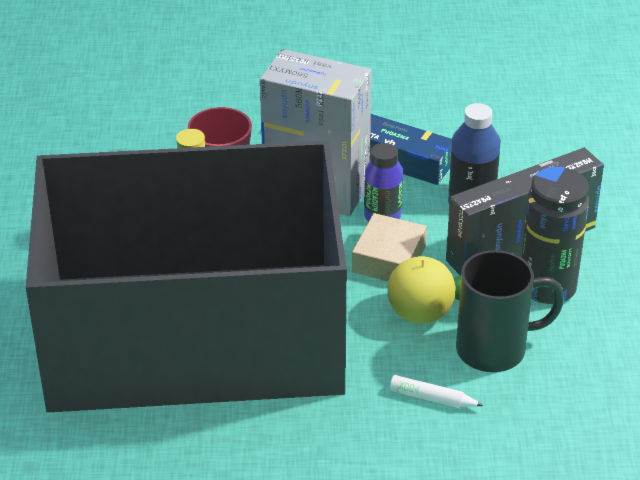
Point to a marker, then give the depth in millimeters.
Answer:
(432, 392), 1612 millimeters

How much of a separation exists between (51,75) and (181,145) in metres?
0.41

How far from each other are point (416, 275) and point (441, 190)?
23.1cm

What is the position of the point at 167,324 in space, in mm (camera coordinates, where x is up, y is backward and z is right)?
(-81, -1547, -146)

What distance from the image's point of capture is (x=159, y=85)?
2036mm

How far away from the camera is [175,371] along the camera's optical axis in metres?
1.59

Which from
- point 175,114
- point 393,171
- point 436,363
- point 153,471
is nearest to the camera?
point 153,471

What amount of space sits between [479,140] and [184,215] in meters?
0.34

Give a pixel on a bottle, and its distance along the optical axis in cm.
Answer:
[474,151], 178.2 cm

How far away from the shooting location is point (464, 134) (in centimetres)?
178.5

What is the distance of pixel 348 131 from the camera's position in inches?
69.36

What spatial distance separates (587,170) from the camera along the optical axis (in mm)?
1756

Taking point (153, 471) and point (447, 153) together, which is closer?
point (153, 471)

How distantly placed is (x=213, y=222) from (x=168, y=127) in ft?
0.93

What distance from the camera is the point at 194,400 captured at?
1618 mm

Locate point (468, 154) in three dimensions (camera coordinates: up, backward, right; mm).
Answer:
(95, -1785, 164)

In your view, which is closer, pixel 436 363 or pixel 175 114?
pixel 436 363

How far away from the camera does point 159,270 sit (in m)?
1.76

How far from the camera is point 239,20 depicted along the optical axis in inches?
84.54
